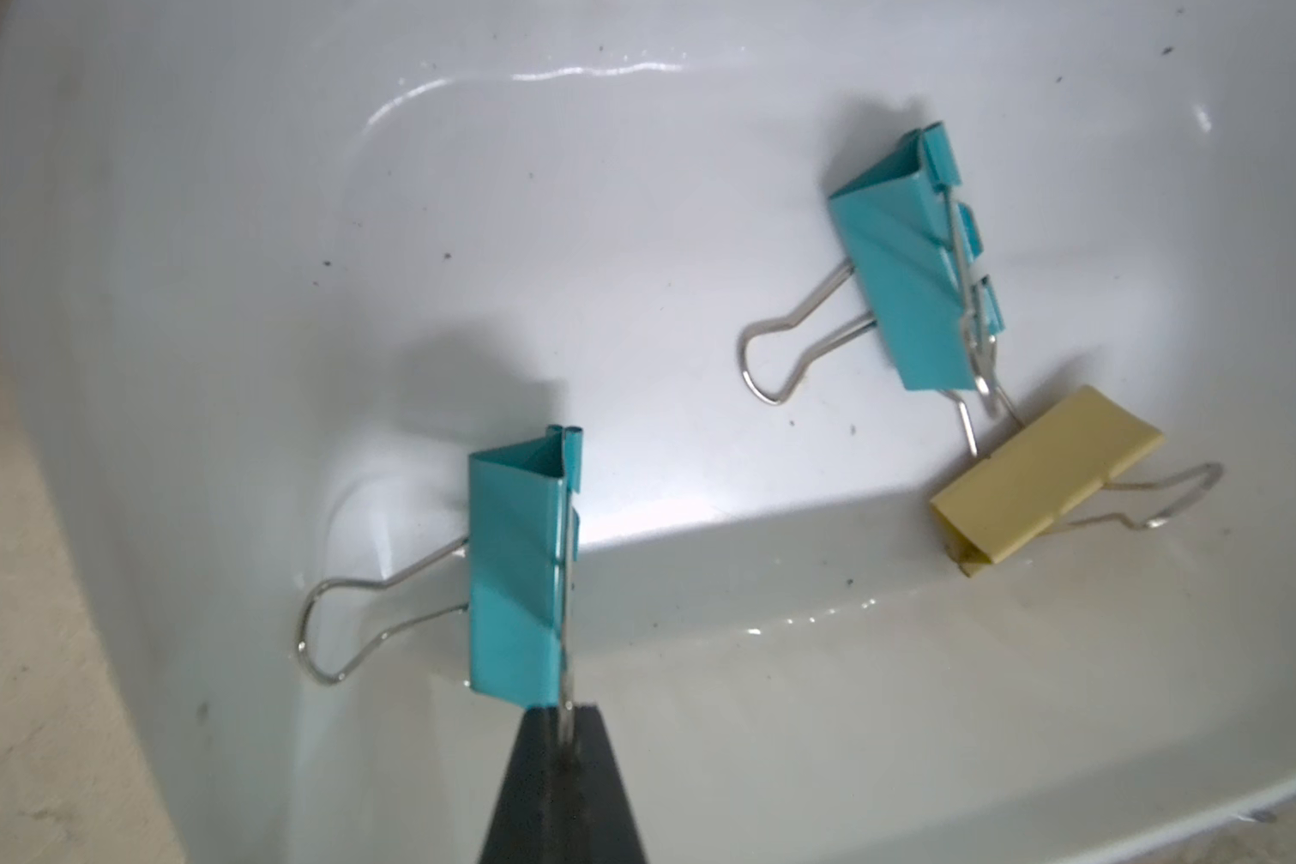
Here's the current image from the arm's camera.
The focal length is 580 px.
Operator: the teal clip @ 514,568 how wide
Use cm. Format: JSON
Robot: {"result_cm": 2.2}
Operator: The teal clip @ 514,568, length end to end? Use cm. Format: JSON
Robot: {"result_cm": 5.4}
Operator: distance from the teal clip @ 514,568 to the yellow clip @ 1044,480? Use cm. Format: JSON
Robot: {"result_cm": 13.7}
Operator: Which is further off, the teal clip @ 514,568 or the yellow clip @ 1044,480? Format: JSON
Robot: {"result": "yellow clip"}
